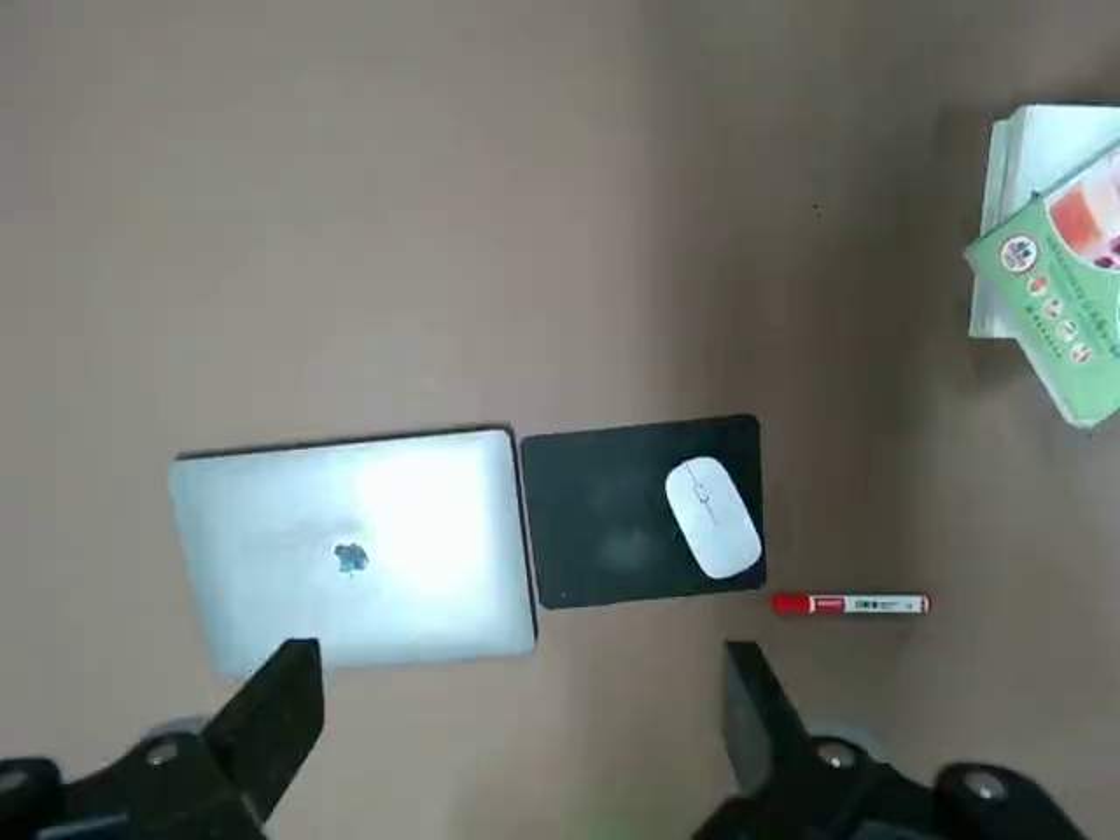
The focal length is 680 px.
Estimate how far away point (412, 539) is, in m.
0.605
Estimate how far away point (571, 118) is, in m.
0.543
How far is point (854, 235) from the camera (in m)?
0.560
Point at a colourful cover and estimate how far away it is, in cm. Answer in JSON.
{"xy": [1047, 261], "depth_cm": 51.1}
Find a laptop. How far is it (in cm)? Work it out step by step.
Location: (378, 550)
Opposite edges: (189, 569), (524, 539)
Span in the image = √((524 - 189)² + (569 - 539)²) = 336 px
Real span ≈ 30.6 cm
Distance = focal length · real span / span in the image = 680 · 30.6 / 336 = 61.9 cm
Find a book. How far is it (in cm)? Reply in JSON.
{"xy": [1043, 140], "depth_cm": 50.5}
